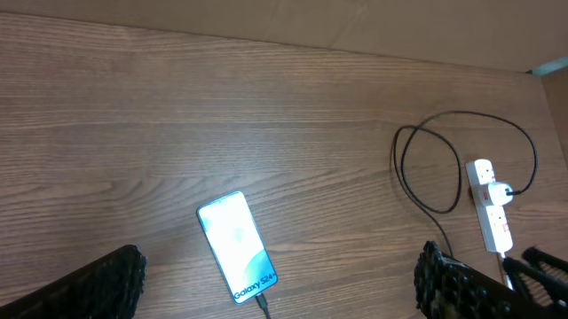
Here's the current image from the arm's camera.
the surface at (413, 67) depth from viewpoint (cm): 68.6
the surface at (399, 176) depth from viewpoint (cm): 60.0
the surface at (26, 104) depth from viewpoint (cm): 39.6
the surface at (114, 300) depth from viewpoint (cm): 8.3
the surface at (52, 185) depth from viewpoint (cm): 38.7
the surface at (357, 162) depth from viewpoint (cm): 57.0
